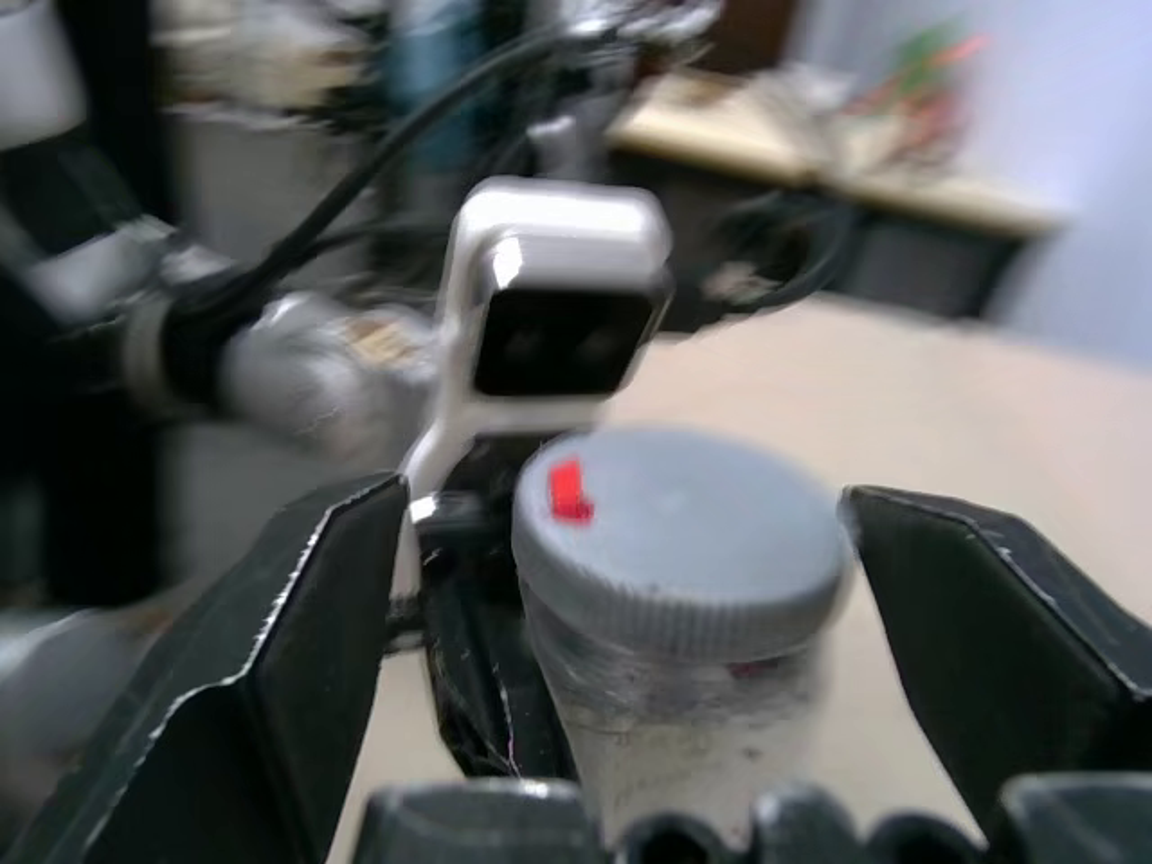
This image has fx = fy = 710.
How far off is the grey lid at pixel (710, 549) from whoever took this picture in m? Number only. 0.095
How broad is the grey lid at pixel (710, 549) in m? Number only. 0.046
